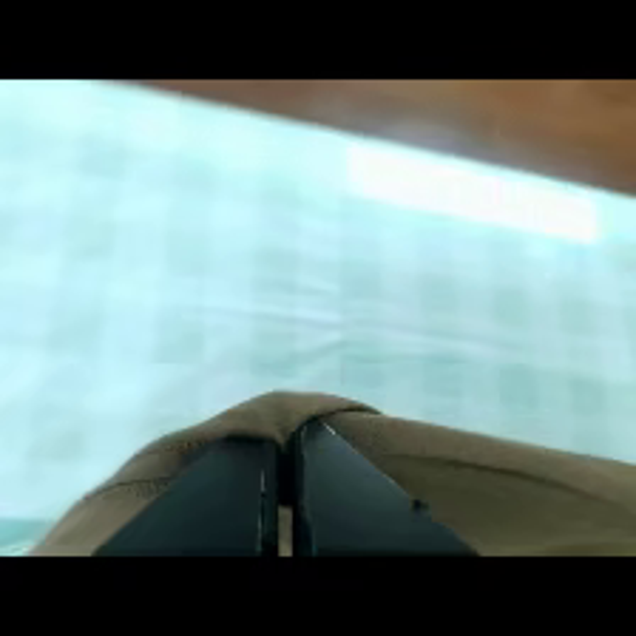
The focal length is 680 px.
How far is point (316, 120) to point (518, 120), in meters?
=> approximately 0.232 meters
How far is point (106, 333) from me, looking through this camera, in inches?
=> approximately 20.5 inches
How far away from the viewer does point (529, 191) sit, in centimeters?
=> approximately 71.2 centimeters
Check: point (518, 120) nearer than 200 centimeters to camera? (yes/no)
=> yes
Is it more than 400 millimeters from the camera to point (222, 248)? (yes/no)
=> yes
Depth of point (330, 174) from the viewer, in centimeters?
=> approximately 63.8 centimeters
